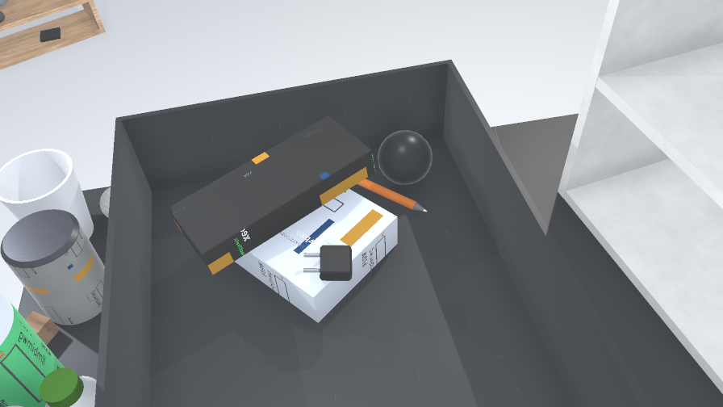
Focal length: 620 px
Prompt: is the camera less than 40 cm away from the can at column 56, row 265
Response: No

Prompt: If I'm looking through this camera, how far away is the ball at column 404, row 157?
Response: Around 72.4 cm

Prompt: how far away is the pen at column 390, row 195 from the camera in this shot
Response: Around 74.8 cm

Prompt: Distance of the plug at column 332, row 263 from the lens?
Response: Around 61.1 cm

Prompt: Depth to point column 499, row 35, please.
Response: Around 226.0 cm

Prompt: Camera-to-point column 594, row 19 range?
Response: Around 230.4 cm

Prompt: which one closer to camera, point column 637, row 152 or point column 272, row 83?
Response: Point column 637, row 152

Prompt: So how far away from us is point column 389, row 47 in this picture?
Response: Around 224.3 cm

